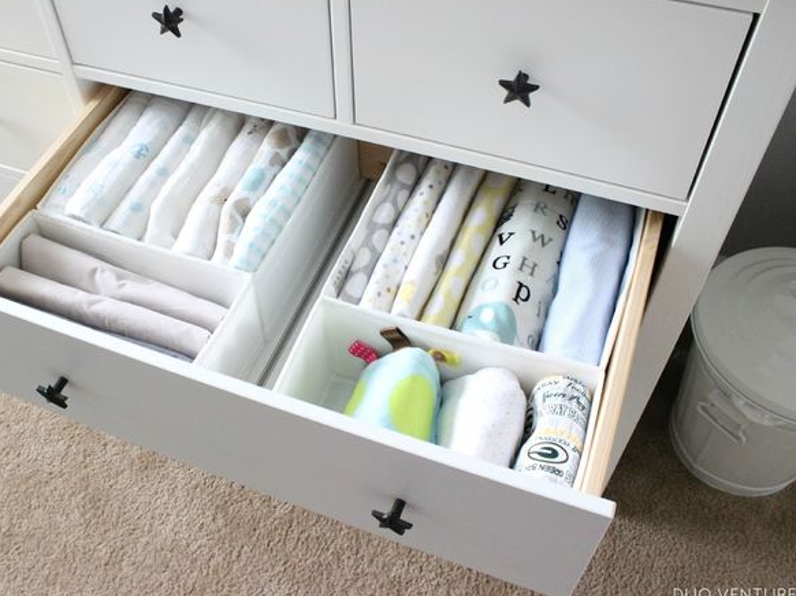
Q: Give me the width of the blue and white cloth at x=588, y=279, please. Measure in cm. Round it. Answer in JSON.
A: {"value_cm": 6}
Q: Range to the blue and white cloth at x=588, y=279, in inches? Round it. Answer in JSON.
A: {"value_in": 50}
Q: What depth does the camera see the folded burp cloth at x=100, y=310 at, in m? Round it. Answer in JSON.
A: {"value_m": 1.30}
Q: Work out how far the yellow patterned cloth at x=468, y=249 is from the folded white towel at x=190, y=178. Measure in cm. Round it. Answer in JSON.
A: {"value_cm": 31}
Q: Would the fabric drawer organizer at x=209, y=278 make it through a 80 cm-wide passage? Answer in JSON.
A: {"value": true}
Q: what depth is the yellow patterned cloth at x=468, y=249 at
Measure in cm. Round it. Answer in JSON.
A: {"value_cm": 132}
